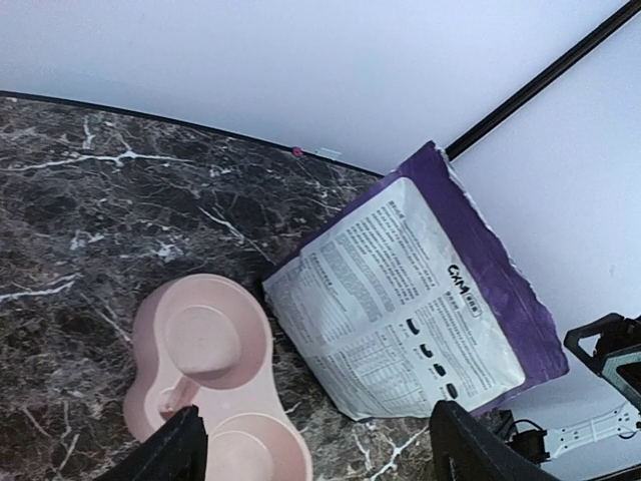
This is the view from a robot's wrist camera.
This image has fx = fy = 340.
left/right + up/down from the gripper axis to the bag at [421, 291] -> right 9.9 cm; down 8.2 cm
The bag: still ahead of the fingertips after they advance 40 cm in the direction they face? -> no
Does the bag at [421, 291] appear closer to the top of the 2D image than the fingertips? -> yes
